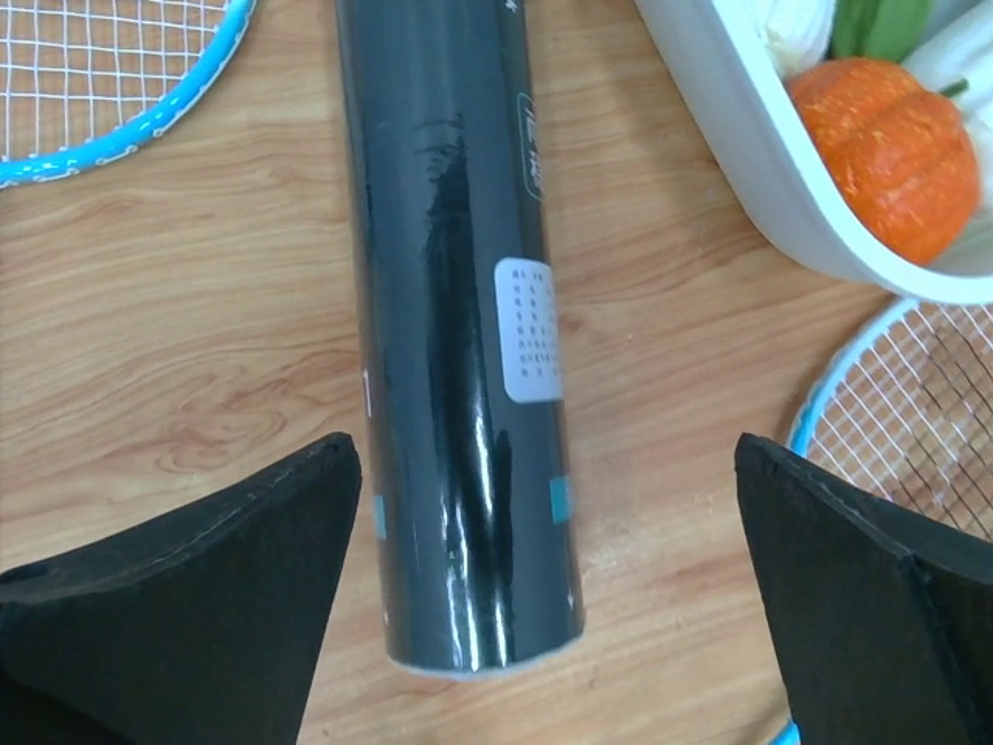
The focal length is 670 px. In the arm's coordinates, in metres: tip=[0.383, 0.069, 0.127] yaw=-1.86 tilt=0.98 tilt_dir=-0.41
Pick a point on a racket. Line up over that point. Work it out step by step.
Racket: at (48, 84)
Going straight down, the gripper lands at: (504, 444)
Error right in the image ≈ -0.157 m
Error up in the image ≈ 0.127 m
Image right, in the arm's axes = (cos(yaw), sin(yaw)) = (cos(-1.86), sin(-1.86)) = (-0.285, -0.958)
Image up, in the arm's axes = (-sin(yaw), cos(yaw)) = (0.958, -0.285)
Move = error right × image right + error up × image up = -0.157 × (-0.285, -0.958) + 0.127 × (0.958, -0.285) = (0.166, 0.114) m
Target = tip + move = (0.383, 0.069) + (0.166, 0.114) = (0.549, 0.183) m
Distance to move = √(0.166² + 0.114²) = 0.201 m
Lined up before the move (within 0.02 m)? 0.201 ≥ 0.02, so no
